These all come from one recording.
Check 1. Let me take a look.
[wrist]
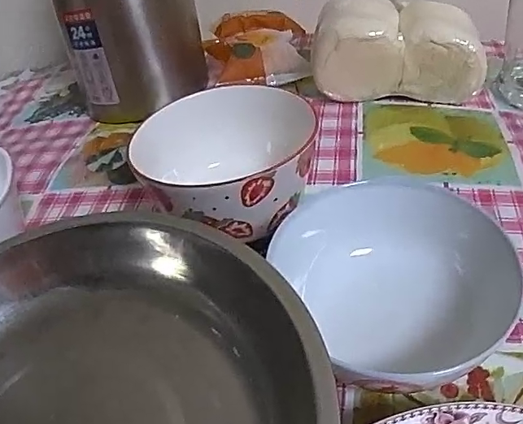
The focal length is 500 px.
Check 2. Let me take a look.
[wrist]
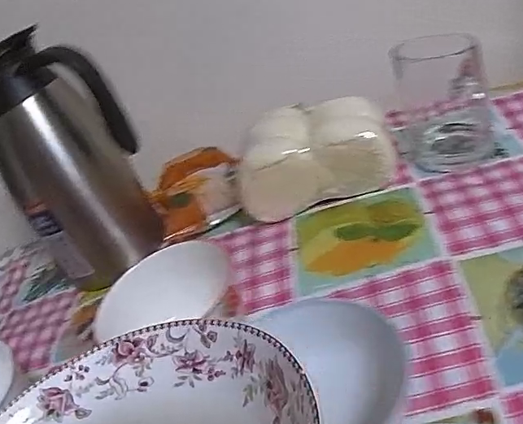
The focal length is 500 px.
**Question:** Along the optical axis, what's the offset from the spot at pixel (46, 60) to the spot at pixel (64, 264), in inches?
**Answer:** The gap is 3.3 inches.

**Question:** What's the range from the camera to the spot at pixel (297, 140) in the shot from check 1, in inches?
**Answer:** Roughly 12.2 inches.

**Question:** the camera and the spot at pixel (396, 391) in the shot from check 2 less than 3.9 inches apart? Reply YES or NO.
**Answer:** NO

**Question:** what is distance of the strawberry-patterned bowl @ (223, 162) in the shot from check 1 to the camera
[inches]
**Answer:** It's 13.7 inches away.

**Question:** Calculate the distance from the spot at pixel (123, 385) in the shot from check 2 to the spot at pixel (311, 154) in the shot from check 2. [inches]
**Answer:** That's roughly 11.7 inches.

